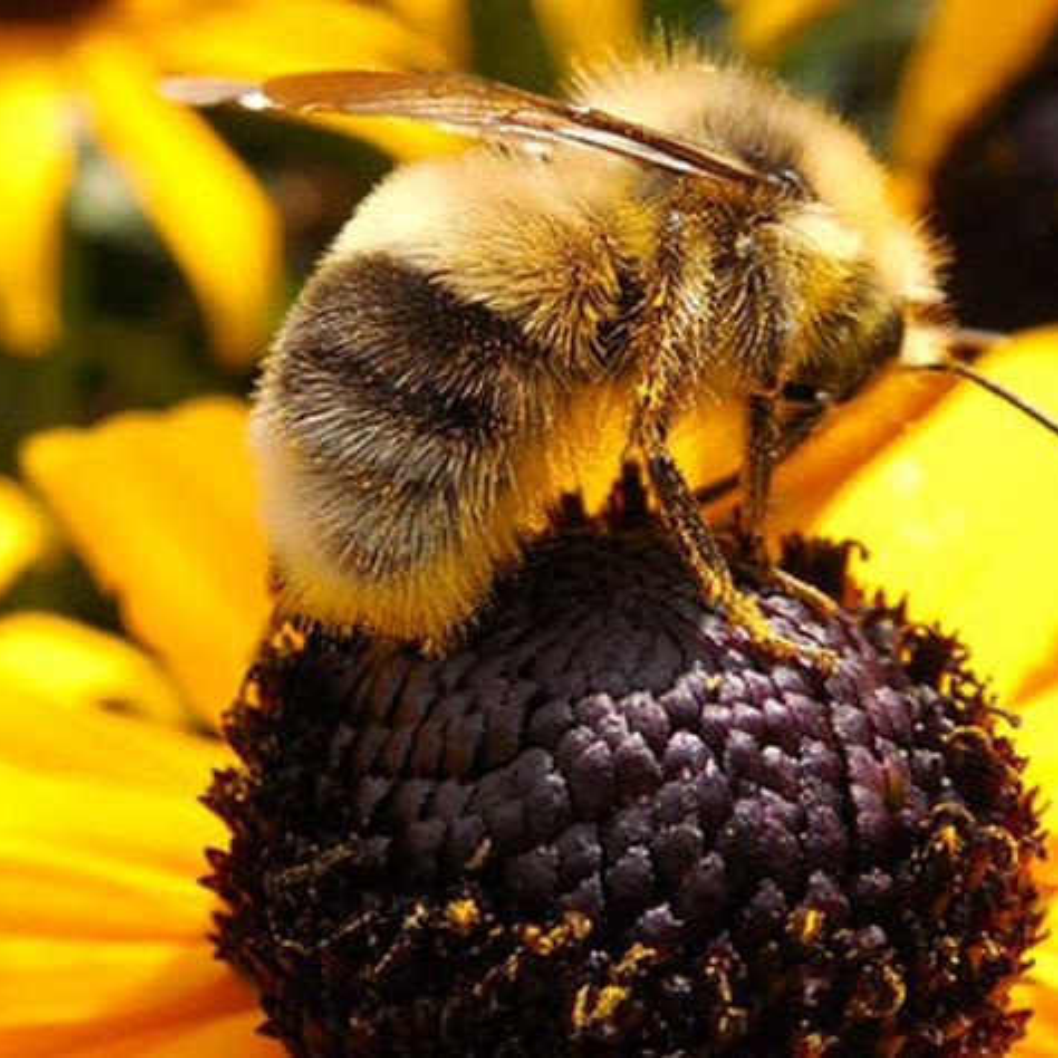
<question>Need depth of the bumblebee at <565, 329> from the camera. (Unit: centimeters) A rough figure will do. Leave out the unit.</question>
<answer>10</answer>
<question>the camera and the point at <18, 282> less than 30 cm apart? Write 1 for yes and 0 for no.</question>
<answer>1</answer>
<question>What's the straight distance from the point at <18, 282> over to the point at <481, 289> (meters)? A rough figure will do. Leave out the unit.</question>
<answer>0.07</answer>
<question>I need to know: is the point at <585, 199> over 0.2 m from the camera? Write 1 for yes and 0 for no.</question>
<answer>0</answer>
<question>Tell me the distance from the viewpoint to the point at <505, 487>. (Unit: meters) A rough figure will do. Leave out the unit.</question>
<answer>0.10</answer>
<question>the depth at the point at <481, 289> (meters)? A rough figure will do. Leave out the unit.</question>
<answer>0.10</answer>
